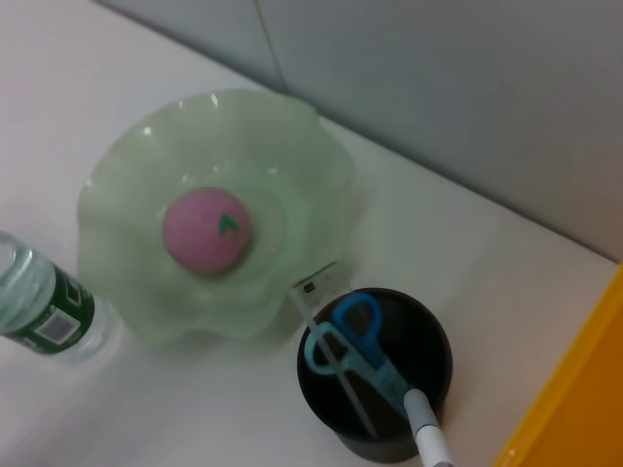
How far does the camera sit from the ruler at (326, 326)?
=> Approximately 322 mm.
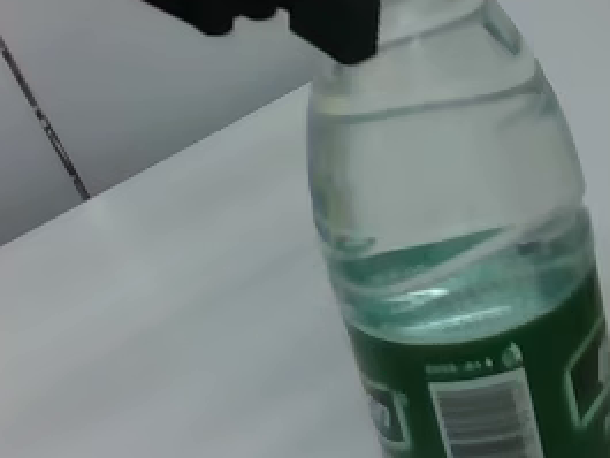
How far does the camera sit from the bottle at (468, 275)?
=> Approximately 302 mm.
